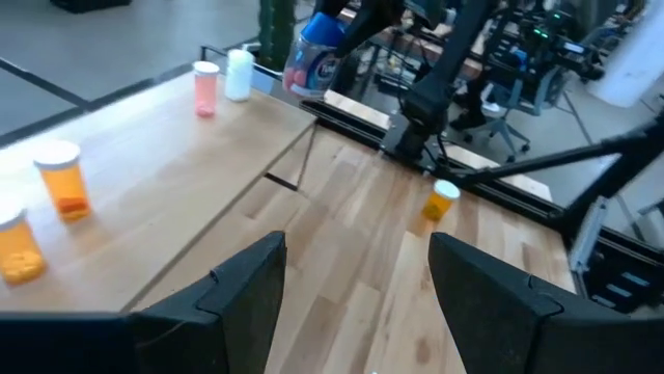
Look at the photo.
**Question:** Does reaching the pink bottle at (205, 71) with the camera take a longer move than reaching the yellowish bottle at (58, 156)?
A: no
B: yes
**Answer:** B

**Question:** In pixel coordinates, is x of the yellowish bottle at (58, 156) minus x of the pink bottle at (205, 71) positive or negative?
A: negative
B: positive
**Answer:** A

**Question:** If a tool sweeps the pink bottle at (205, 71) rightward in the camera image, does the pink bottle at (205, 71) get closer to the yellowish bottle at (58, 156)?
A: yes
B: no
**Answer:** B

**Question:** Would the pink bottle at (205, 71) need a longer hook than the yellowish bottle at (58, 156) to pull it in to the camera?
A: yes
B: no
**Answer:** A

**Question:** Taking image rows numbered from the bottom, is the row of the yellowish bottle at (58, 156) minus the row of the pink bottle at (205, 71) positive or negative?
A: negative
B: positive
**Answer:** A

